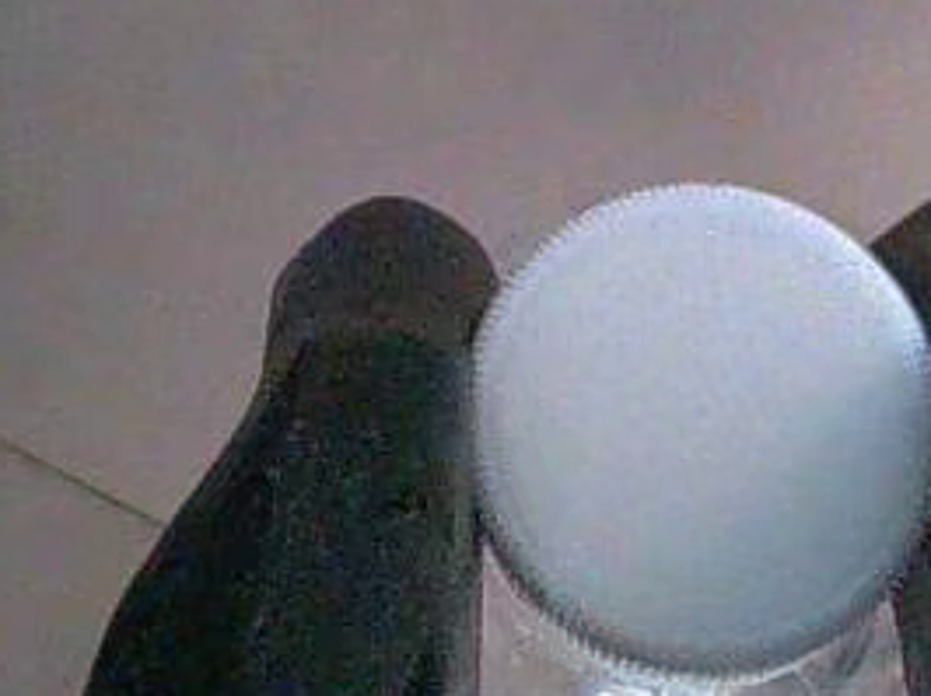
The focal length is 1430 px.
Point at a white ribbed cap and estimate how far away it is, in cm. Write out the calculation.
Pixel: (701, 372)
Edge pixels: (707, 187), (707, 673)
Size in pixels = 673 - 187 = 486 px
Real size: about 2.7 cm
Distance = focal length * real size / size in pixels = 1430 * 2.7 / 486 = 7.9 cm
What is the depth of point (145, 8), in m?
0.681
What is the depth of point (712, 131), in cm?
65.5
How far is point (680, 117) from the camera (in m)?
0.656
